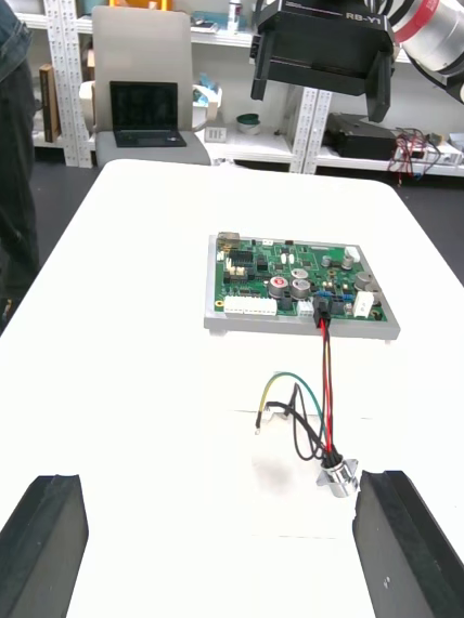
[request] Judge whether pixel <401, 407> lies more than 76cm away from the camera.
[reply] No.
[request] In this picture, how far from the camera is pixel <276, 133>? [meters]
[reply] 2.924m.
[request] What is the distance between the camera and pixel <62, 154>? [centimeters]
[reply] 270.5cm.
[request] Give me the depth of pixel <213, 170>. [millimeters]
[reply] 1099mm.
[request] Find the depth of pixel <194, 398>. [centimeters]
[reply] 52.3cm.
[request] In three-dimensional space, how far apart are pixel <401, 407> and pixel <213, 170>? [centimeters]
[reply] 78.7cm.
